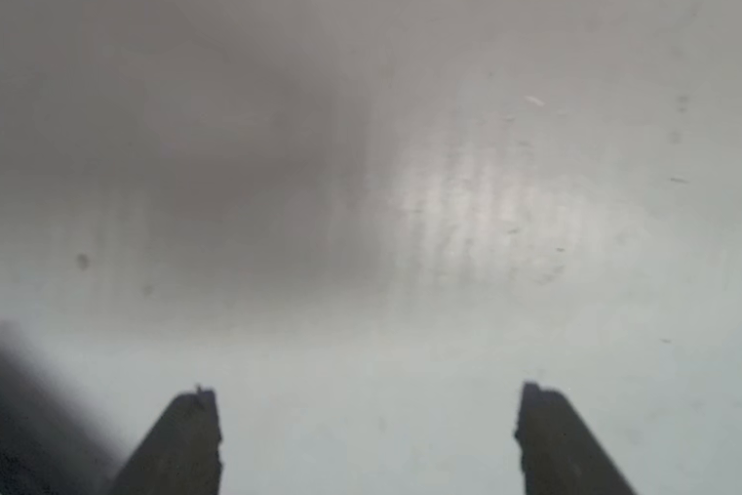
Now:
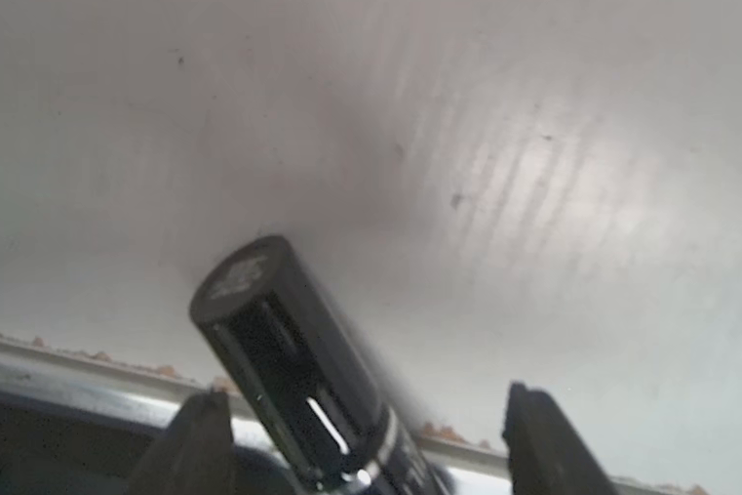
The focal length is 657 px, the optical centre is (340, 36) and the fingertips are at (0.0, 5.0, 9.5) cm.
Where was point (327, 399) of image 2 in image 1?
out of view
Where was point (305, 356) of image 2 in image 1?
[6, 462]
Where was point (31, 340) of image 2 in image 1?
out of view
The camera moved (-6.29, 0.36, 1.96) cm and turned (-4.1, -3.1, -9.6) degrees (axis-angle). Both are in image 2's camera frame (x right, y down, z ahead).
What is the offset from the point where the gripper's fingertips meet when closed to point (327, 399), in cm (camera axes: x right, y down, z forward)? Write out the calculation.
In image 1: out of view, so can't triangulate
Depth ≈ 11.6 cm
Right of the camera ≈ -0.3 cm
Down from the camera ≈ 6.0 cm
Offset = (right, down, depth) − fingertips = (-0.3, 6.0, 11.6) − (0.0, 5.0, 9.5) = (-0.3, 1.0, 2.1) cm
Between the fingers? maybe
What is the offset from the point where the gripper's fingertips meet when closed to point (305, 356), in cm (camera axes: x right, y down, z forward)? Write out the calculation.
In image 1: (6, 462)
Lens distortion: small
Without the rotation = (6, 462) rotated by (4.1, 3.1, 9.6) degrees = (4, 334)
Parallax in x = 4 − 305 = -301 px
Pixels from centre = 4 − 340 = -336 px
Depth = (focal length × move right − pixels from centre × move ahead) ÷ parallax = (657 × (-6.29) − (-336) × 1.96) ÷ (-301) = (-4132.53 − (-658.56)) ÷ (-301) = -3473.97 ÷ (-301) = 11.5 cm
Right of the camera ≈ -0.6 cm
Down from the camera ≈ 5.2 cm
Offset = (right, down, depth) − fingertips = (-0.6, 5.2, 11.5) − (0.0, 5.0, 9.5) = (-0.6, 0.2, 2.0) cm
Between the fingers? no
